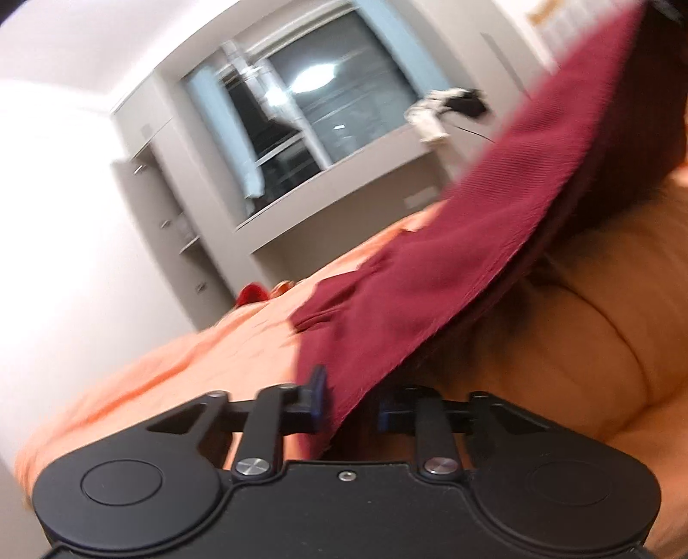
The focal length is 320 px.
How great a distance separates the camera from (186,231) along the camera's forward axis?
224.4 cm

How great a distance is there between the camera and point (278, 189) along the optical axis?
264.0cm

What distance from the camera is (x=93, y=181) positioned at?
5.165 ft

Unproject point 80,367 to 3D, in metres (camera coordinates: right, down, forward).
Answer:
(-1.331, 0.337, 1.160)

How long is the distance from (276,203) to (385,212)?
846 millimetres

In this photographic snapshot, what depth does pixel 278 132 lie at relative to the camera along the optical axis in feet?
7.936

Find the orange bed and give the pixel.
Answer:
(594, 344)

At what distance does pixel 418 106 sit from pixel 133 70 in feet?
7.559

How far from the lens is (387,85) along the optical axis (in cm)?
237.5

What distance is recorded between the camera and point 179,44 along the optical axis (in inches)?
63.97

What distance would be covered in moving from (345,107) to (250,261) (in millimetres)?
1570

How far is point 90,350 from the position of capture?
125.3 cm

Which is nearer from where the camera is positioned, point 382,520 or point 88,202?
point 382,520

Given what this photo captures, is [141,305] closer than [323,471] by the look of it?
No

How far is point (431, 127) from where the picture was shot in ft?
5.416

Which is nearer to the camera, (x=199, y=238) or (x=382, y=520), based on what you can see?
(x=382, y=520)

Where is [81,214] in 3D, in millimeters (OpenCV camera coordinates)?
(-1653, -514, 1431)

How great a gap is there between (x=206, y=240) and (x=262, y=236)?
0.427 meters
